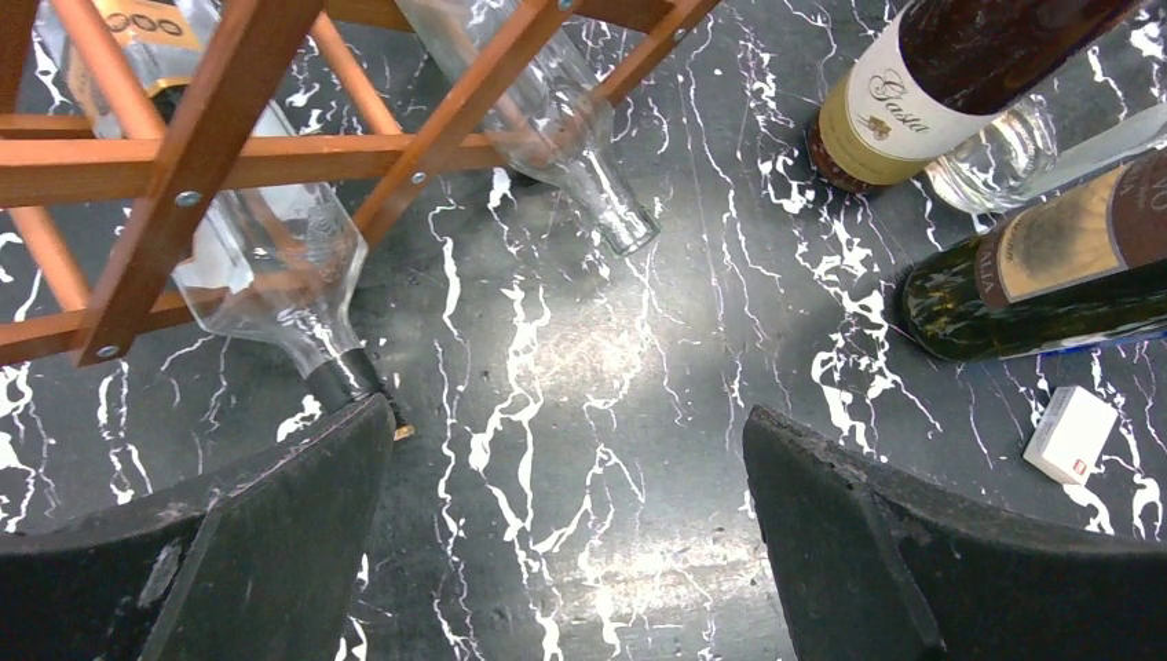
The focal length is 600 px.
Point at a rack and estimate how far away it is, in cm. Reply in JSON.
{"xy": [196, 157], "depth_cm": 18.6}
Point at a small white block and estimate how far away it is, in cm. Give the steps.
Pixel: (1075, 426)
Edges: (1051, 476), (1092, 394)
Span in pixels = sqrt((1092 - 1051)^2 + (476 - 394)^2) = 92 px
True span ≈ 5.9 cm
Depth = focal length * true span / span in pixels = 600 * 5.9 / 92 = 38.5 cm
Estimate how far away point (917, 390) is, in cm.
37.4
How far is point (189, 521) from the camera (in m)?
0.07
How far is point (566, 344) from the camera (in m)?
0.36
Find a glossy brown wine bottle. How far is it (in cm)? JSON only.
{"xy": [962, 54], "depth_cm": 27.2}
